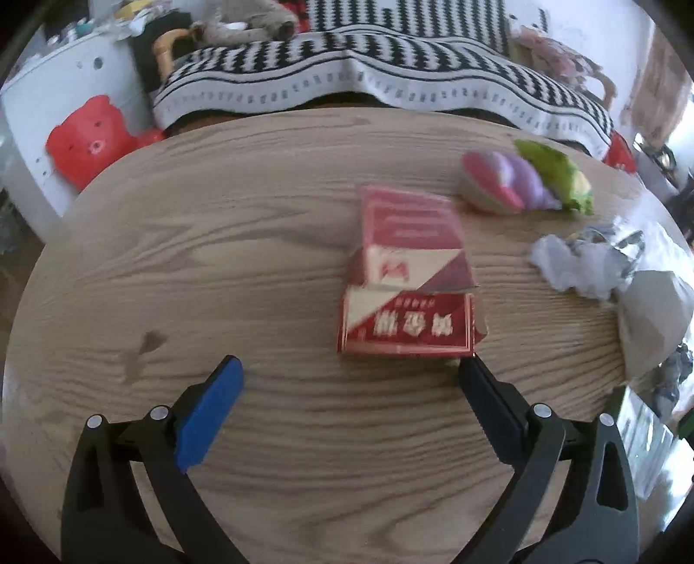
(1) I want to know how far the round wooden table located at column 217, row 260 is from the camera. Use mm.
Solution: 152 mm
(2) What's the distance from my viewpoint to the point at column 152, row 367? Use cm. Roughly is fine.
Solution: 11 cm
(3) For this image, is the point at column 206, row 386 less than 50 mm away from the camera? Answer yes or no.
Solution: no
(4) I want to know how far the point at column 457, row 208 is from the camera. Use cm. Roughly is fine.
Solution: 18 cm
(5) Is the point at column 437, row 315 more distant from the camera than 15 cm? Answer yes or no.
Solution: no
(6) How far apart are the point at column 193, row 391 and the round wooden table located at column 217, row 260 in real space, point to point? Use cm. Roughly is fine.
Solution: 9 cm
